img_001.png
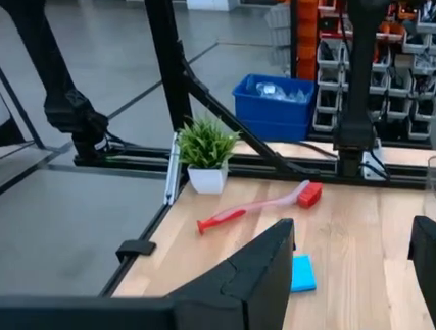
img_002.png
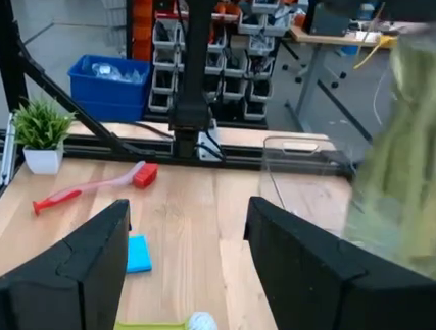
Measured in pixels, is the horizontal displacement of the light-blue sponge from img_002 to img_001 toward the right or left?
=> Right.
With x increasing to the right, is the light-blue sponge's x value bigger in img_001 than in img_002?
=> Yes.
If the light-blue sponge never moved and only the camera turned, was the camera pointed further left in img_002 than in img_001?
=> No.
